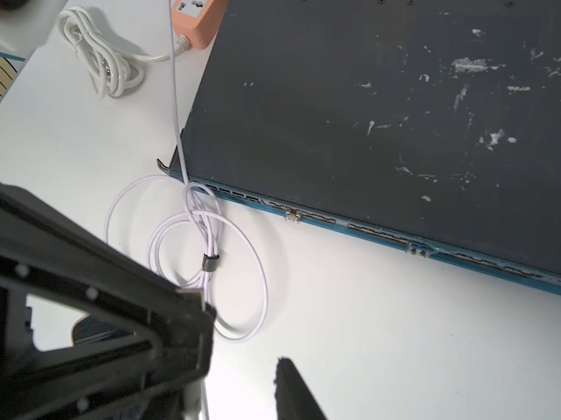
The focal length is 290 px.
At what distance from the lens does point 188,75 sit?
34.0cm

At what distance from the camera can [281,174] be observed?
25.0 cm

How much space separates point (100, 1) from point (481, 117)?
0.498 m

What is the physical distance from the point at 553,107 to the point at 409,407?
0.226 metres

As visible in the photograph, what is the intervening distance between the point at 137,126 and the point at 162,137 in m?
0.041

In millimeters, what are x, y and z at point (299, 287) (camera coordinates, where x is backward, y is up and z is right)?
(-270, -66, 15)

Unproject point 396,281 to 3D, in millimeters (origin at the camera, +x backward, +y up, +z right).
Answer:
(-263, -56, 93)

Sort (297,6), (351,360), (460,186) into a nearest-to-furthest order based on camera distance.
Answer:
(460,186), (351,360), (297,6)

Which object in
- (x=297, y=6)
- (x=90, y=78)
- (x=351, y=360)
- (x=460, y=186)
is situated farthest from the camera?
(x=90, y=78)

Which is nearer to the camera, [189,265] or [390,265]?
[390,265]

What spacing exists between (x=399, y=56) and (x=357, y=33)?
0.042m

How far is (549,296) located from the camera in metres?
0.249

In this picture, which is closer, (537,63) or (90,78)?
(537,63)

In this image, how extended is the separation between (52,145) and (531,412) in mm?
535

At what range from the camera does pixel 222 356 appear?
26.3 cm

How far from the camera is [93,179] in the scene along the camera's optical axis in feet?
1.064

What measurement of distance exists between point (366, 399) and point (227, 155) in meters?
0.219

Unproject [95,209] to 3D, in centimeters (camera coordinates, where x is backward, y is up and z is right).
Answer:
(-31.4, 0.1, -22.1)

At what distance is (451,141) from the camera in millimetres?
239

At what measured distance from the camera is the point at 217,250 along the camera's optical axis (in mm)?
279

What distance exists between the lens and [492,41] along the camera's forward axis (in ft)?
0.830

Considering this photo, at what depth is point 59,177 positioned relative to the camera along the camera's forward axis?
13.08 inches

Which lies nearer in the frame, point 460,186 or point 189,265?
point 460,186
